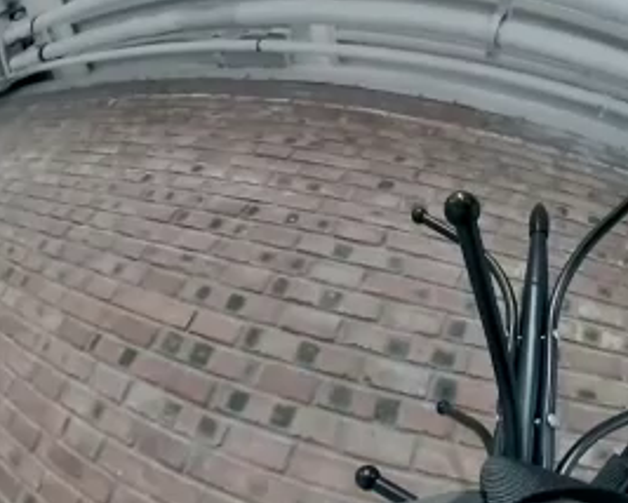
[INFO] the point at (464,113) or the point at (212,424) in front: point at (212,424)
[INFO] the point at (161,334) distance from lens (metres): 0.752
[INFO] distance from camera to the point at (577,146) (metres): 0.931
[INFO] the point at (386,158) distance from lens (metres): 0.984
